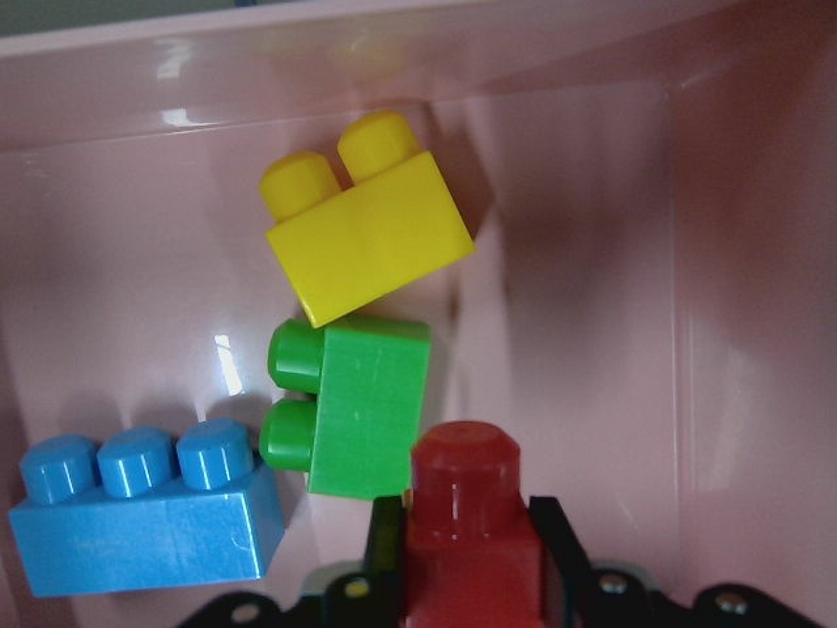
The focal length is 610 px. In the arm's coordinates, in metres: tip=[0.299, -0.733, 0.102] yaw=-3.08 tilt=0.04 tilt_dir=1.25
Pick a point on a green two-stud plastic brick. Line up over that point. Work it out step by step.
Green two-stud plastic brick: pixel (364, 365)
Spot straight below the gripper: (466, 534)
Offset right in the image ≈ -0.032 m
Offset up in the image ≈ 0.034 m
Image right, in the arm's axes = (cos(yaw), sin(yaw)) = (cos(-3.08), sin(-3.08)) = (-0.998, -0.062)
Image up, in the arm's axes = (-sin(yaw), cos(yaw)) = (0.062, -0.998)
Move = offset right · image right + offset up · image up = -0.032 · (-0.998, -0.062) + 0.034 · (0.062, -0.998) = (0.034, -0.032) m
New position = tip + move = (0.299, -0.733) + (0.034, -0.032) = (0.333, -0.765) m
Length of the move = √(0.034² + (-0.032)²) = 0.047 m
Lined up already (within 0.02 m)? 0.047 ≥ 0.02, so no
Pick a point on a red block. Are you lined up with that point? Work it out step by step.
Red block: pixel (475, 568)
Spot straight below the gripper: (466, 534)
Offset right in the image ≈ 0.001 m
Offset up in the image ≈ 0.004 m
Image right, in the arm's axes = (cos(yaw), sin(yaw)) = (cos(-3.08), sin(-3.08)) = (-0.998, -0.062)
Image up, in the arm's axes = (-sin(yaw), cos(yaw)) = (0.062, -0.998)
Move = offset right · image right + offset up · image up = 0.001 · (-0.998, -0.062) + 0.004 · (0.062, -0.998) = (-0.001, -0.004) m
New position = tip + move = (0.299, -0.733) + (-0.001, -0.004) = (0.298, -0.737) m
Length of the move = √((-0.001)² + (-0.004)²) = 0.004 m
Lined up (within 0.02 m)? 0.004 < 0.02, so yes
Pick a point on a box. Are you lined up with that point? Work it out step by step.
Box: pixel (634, 151)
Spot straight below the gripper: (466, 534)
Offset right in the image ≈ 0.068 m
Offset up in the image ≈ 0.108 m
Image right, in the arm's axes = (cos(yaw), sin(yaw)) = (cos(-3.08), sin(-3.08)) = (-0.998, -0.062)
Image up, in the arm's axes = (-sin(yaw), cos(yaw)) = (0.062, -0.998)
Move = offset right · image right + offset up · image up = 0.068 · (-0.998, -0.062) + 0.108 · (0.062, -0.998) = (-0.061, -0.112) m
New position = tip + move = (0.299, -0.733) + (-0.061, -0.112) = (0.238, -0.845) m
Length of the move = √((-0.061)² + (-0.112)²) = 0.128 m
Lined up (within 0.02 m)? 0.128 ≥ 0.02, so no
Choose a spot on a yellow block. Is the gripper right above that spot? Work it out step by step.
Yellow block: pixel (353, 245)
Spot straight below the gripper: (466, 534)
Offset right in the image ≈ -0.034 m
Offset up in the image ≈ 0.075 m
Image right, in the arm's axes = (cos(yaw), sin(yaw)) = (cos(-3.08), sin(-3.08)) = (-0.998, -0.062)
Image up, in the arm's axes = (-sin(yaw), cos(yaw)) = (0.062, -0.998)
Move = offset right · image right + offset up · image up = -0.034 · (-0.998, -0.062) + 0.075 · (0.062, -0.998) = (0.039, -0.073) m
New position = tip + move = (0.299, -0.733) + (0.039, -0.073) = (0.338, -0.806) m
Length of the move = √(0.039² + (-0.073)²) = 0.083 m
Lined up (within 0.02 m)? 0.083 ≥ 0.02, so no
